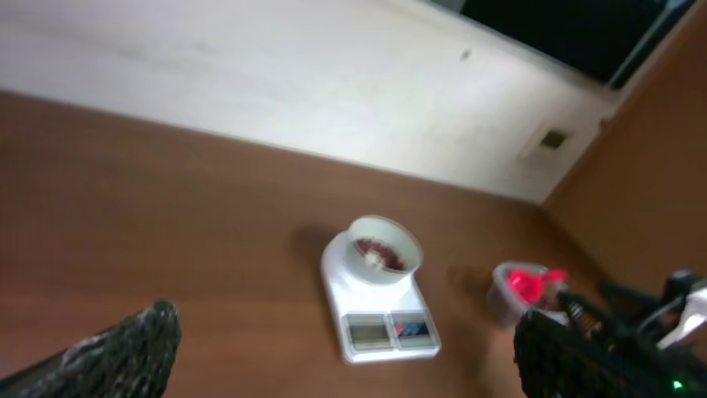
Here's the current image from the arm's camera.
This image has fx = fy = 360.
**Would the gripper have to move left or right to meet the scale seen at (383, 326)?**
right

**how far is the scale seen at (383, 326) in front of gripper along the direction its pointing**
about 30.8 cm

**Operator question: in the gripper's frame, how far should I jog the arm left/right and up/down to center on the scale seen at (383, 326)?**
right by 4.2 cm; down by 31.4 cm

